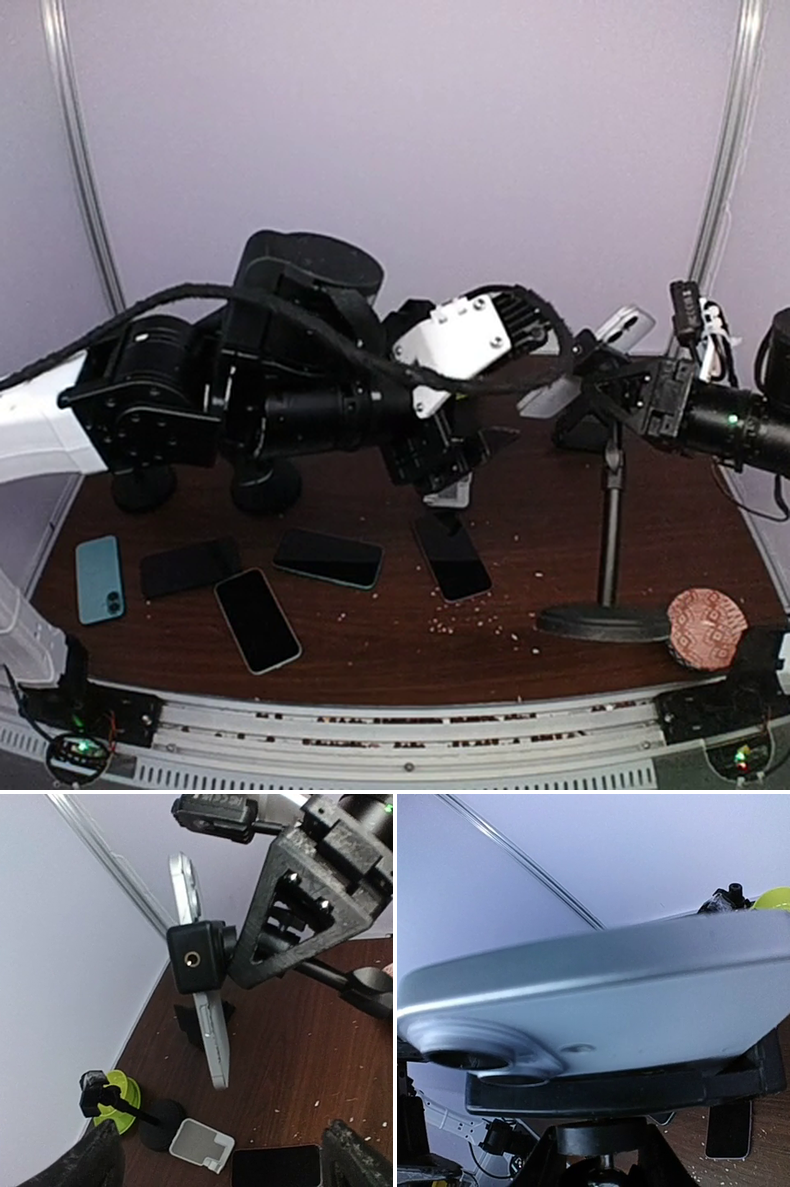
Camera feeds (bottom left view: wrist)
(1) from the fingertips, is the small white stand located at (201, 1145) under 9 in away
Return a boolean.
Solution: False
